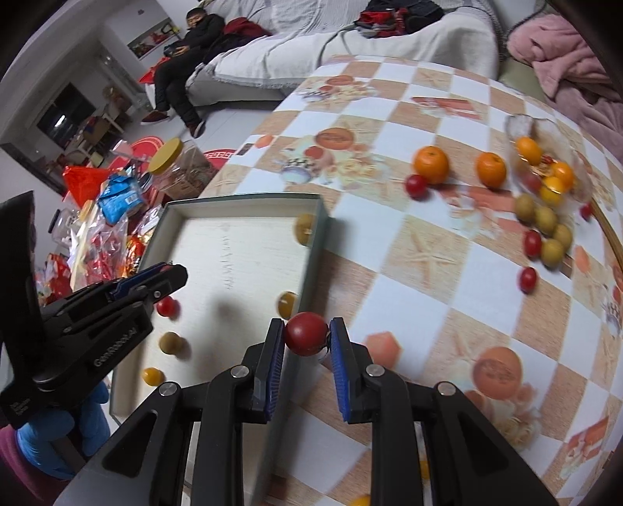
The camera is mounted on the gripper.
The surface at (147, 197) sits five hundred eighty-five millimetres from the camera.
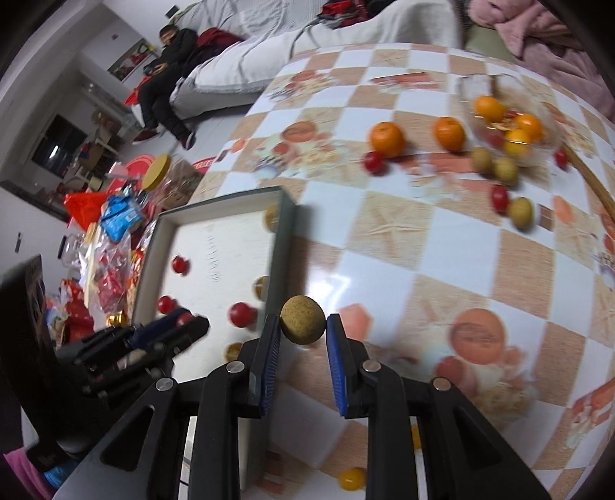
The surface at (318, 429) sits one hundred sixty-one millimetres from the camera.
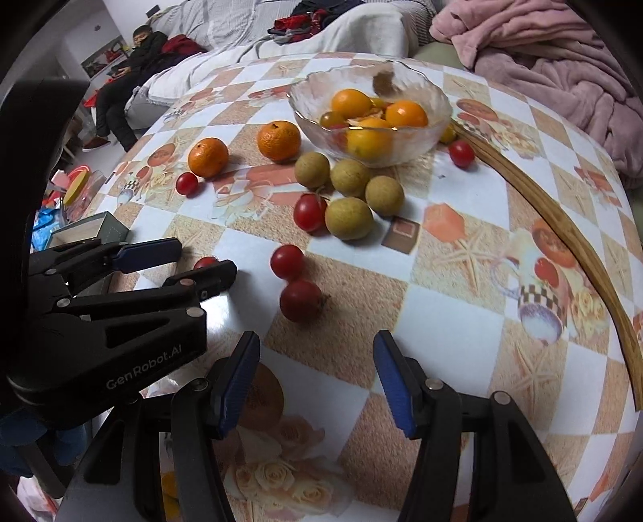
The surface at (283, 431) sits one hundred fourteen millimetres from the camera.
